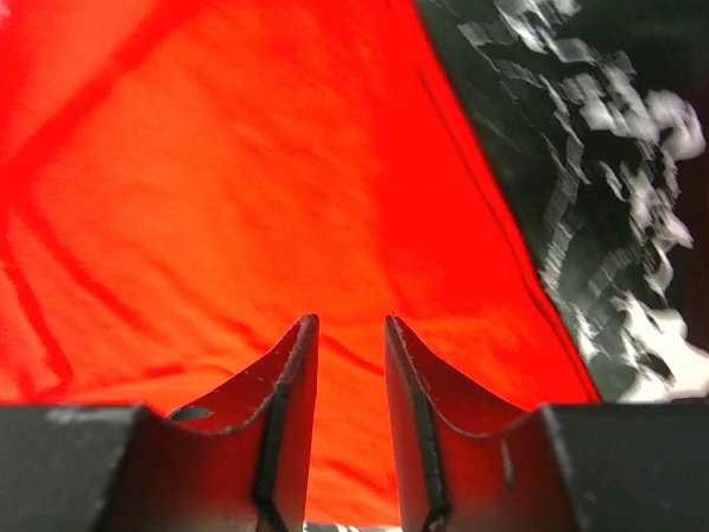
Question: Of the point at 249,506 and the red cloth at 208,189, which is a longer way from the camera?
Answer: the red cloth at 208,189

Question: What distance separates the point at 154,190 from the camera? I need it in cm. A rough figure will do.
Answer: 26 cm

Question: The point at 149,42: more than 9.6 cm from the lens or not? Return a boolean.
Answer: true

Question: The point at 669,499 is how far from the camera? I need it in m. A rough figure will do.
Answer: 0.03 m

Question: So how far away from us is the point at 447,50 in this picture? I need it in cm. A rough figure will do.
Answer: 16 cm

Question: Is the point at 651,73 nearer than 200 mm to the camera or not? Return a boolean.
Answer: true

